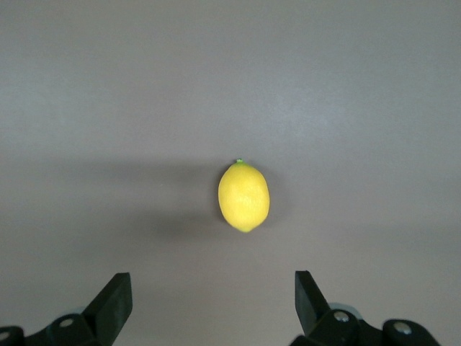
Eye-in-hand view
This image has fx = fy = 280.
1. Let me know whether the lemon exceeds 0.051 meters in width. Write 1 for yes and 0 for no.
1
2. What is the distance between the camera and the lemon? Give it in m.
0.345 meters
